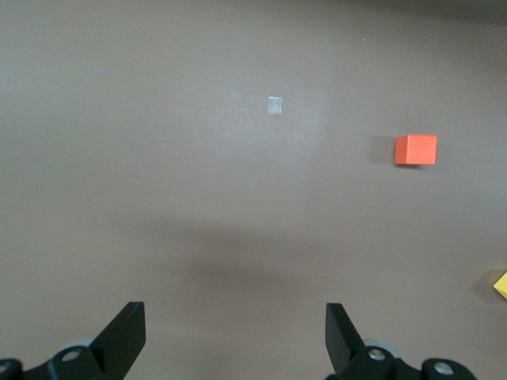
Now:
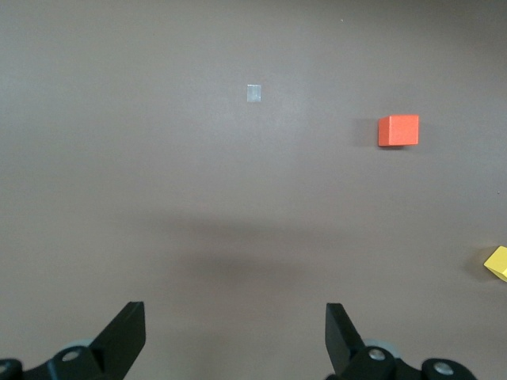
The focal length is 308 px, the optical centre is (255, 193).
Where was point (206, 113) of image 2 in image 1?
[226, 123]
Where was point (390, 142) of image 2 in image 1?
[407, 160]
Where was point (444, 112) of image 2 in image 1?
[460, 133]
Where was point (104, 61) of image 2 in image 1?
[128, 66]
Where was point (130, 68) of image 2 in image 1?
[153, 74]
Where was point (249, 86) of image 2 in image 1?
[270, 98]
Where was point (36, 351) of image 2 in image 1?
[38, 353]
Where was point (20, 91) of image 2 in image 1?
[42, 91]
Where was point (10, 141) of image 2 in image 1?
[28, 140]
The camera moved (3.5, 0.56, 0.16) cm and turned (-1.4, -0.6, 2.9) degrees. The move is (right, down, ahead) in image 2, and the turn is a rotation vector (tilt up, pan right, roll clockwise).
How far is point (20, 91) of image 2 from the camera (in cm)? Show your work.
Match in image 1: (42, 91)
Lens distortion: small
With the camera's turn undone = (42, 91) rotated by (1.4, 0.6, -2.9) degrees = (40, 94)
Shift in x = 40 - 20 = 20 px
Pixels from centre = 40 - 255 = -215 px
Depth = (focal length * move right - pixels from centre * move ahead) / shift = (308 * 3.5 - (-215) * 0.16) / 20 = (1078 - (-34.4)) / 20 = 1112.4 / 20 = 55.6 cm
